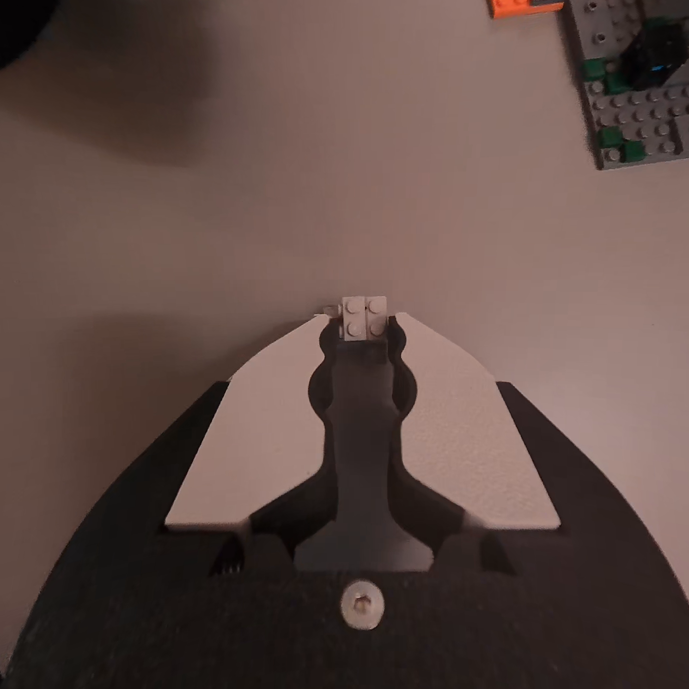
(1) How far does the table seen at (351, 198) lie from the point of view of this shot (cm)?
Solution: Approx. 16.2 centimetres
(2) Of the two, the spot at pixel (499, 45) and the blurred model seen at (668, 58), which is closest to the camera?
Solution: The blurred model seen at (668, 58)
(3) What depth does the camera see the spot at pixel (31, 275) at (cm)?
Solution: Approx. 16.4 centimetres
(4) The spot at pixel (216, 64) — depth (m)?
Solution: Approx. 0.172 metres
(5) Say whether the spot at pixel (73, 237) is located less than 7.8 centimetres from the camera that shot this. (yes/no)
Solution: No
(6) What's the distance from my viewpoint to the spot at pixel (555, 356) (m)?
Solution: Approx. 0.150 metres
